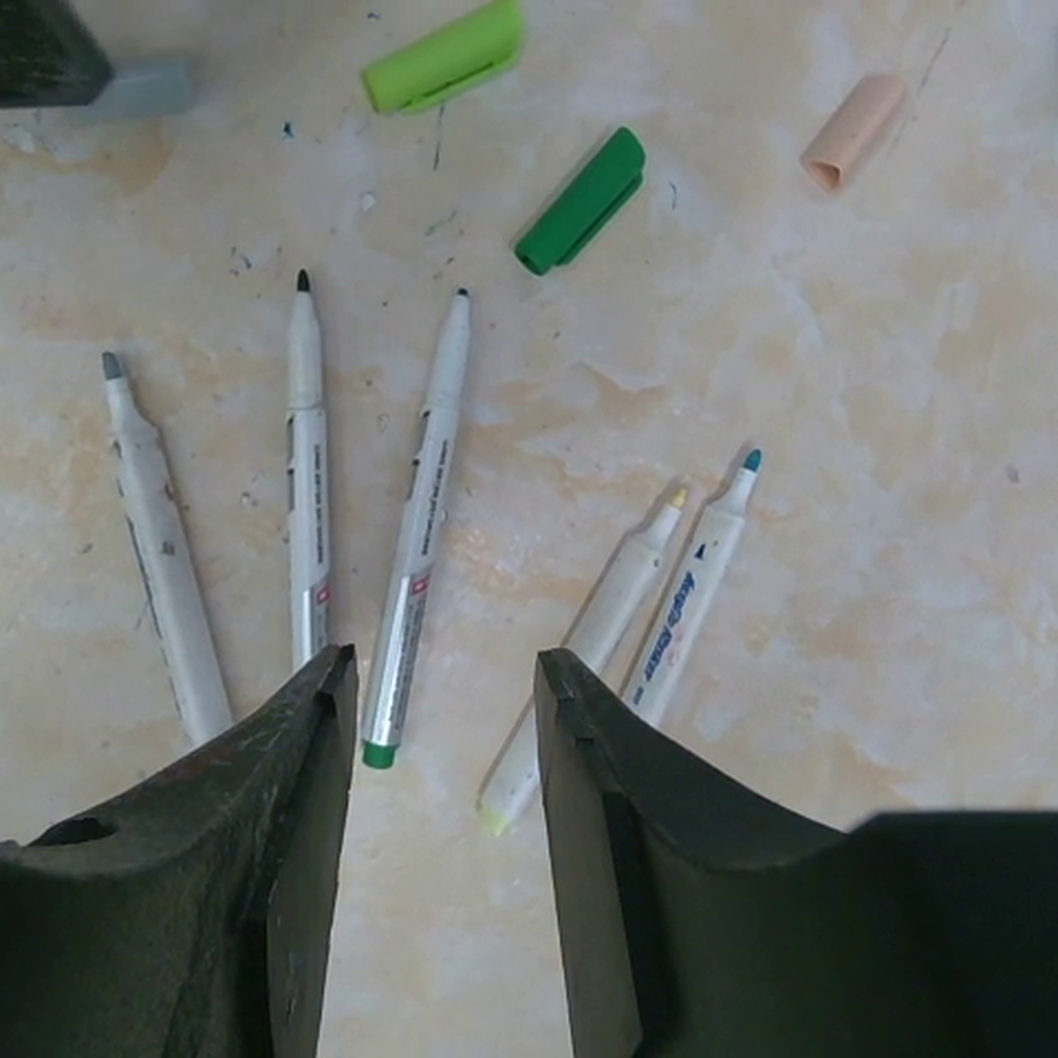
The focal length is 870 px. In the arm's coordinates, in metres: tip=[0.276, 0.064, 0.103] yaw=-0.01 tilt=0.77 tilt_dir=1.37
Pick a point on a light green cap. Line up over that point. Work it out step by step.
Light green cap: pixel (463, 54)
Spot straight below the gripper: (397, 574)
Error right in the picture ≈ 0.016 m
Error up in the picture ≈ 0.130 m
Picture right, in the arm's axes = (cos(yaw), sin(yaw)) = (cos(-0.01), sin(-0.01)) = (1.000, -0.010)
Picture up, in the arm's axes = (-sin(yaw), cos(yaw)) = (0.010, 1.000)
Move = error right × picture right + error up × picture up = 0.016 × (1.000, -0.010) + 0.130 × (0.010, 1.000) = (0.017, 0.130) m
Goal = tip + move = (0.276, 0.064) + (0.017, 0.130) = (0.293, 0.194) m
Distance to move = √(0.017² + 0.130²) = 0.131 m
Lined up before the move (within 0.02 m)? 0.131 ≥ 0.02, so no
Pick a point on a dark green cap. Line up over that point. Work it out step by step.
Dark green cap: pixel (611, 175)
Spot straight below the gripper: (397, 574)
Error right in the picture ≈ 0.055 m
Error up in the picture ≈ 0.104 m
Picture right, in the arm's axes = (cos(yaw), sin(yaw)) = (cos(-0.01), sin(-0.01)) = (1.000, -0.010)
Picture up, in the arm's axes = (-sin(yaw), cos(yaw)) = (0.010, 1.000)
Move = error right × picture right + error up × picture up = 0.055 × (1.000, -0.010) + 0.104 × (0.010, 1.000) = (0.056, 0.103) m
Goal = tip + move = (0.276, 0.064) + (0.056, 0.103) = (0.332, 0.167) m
Distance to move = √(0.056² + 0.103²) = 0.117 m
Lined up before the move (within 0.02 m)? 0.117 ≥ 0.02, so no
